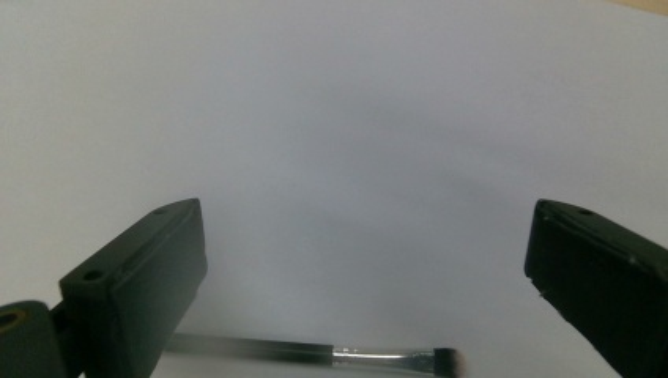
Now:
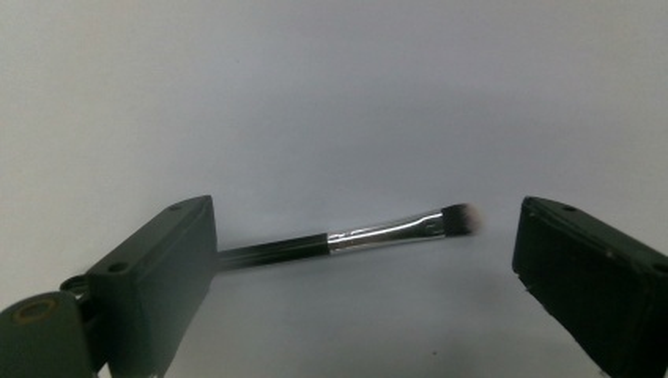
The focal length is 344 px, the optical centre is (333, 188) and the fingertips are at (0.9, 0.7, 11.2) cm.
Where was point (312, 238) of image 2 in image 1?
[316, 346]
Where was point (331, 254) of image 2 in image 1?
[333, 366]
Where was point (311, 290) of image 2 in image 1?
out of view
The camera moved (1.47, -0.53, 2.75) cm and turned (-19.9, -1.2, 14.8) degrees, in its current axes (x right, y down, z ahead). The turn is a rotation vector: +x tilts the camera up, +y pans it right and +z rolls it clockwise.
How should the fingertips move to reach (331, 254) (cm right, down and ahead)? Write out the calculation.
In image 1: (333, 366)
Lens distortion: small
Corrected for the turn = (333, 366) rotated by (19.9, 1.2, -14.8) degrees = (366, 228)
Parallax in x = 366 − 331 = 35 px
Pixels from centre = 366 − 333 = 33 px
Depth = (focal length × move right − pixels from centre × move ahead) / parallax = (344 × 1.47 − 33 × 2.75) / 35 = (505.68 − 90.75) / 35 = 414.93 / 35 = 11.9 cm
Right of the camera = (x − centre x) × depth / focal length = (331 − 333) × 11.9 / 344 = -0.1 cm
Down from the camera = (y − centre y) × depth / focal length = (254 − 188) × 11.9 / 344 = 2.3 cm
From the fingertips = (right, down, depth) − fingertips = (-0.1, 2.3, 11.9) − (0.9, 0.7, 11.2) = (-1.0, 1.6, 0.7) cm
Would closing now pinch that exact spot? maybe
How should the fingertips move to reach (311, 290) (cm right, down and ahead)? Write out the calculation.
In image 1: out of view, so can't triangulate
Depth by eye ≈ 12.2 cm
Right of the camera = (x − centre x) × depth / focal length = (311 − 333) × 12.2 / 344 = -0.8 cm
Down from the camera = (y − centre y) × depth / focal length = (290 − 188) × 12.2 / 344 = 3.6 cm
From the fingertips = (right, down, depth) − fingertips = (-0.8, 3.6, 12.2) − (0.9, 0.7, 11.2) = (-1.7, 2.9, 1.0) cm
Would closing now pinch that exact spot? no
